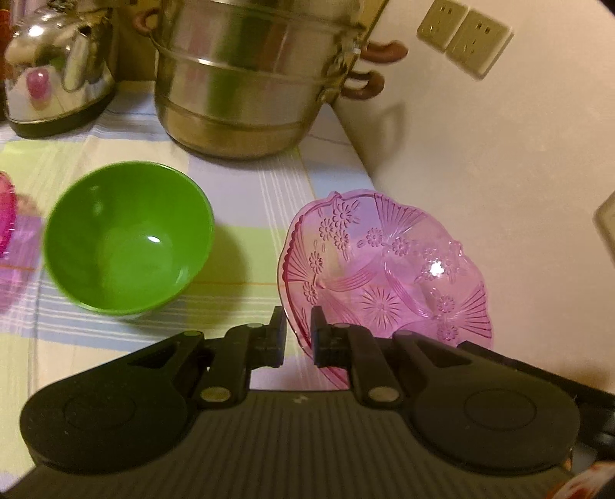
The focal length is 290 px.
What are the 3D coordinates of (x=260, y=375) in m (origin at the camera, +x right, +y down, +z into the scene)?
(-0.036, 0.118, 0.236)

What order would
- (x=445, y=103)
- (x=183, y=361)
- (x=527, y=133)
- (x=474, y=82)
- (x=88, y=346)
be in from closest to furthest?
1. (x=183, y=361)
2. (x=88, y=346)
3. (x=527, y=133)
4. (x=474, y=82)
5. (x=445, y=103)

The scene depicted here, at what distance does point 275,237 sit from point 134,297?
0.172 m

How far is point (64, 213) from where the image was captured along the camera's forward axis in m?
0.182

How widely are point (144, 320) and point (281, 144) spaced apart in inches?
11.00

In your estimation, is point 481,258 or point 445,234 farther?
point 481,258

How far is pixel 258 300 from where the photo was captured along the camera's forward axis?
0.280 m

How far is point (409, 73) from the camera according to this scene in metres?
0.385

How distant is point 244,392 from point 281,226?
11.38 inches

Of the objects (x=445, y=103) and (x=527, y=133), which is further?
(x=445, y=103)

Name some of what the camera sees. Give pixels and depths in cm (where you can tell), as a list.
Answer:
- green bowl (129, 242): 24.6 cm
- worktop (246, 215): 33.6 cm
- wall (500, 173): 26.2 cm
- steel steamer (246, 77): 27.3 cm
- kettle (58, 69)
- pink dish (388, 269): 24.2 cm

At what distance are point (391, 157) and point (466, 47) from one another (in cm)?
22.3

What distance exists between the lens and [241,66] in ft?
0.863

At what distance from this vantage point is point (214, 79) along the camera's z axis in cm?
27.4

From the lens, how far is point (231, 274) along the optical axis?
28.6 cm

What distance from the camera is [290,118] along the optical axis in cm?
34.2

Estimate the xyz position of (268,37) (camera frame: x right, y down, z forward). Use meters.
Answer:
(-0.033, -0.212, 0.239)

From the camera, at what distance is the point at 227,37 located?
235 millimetres
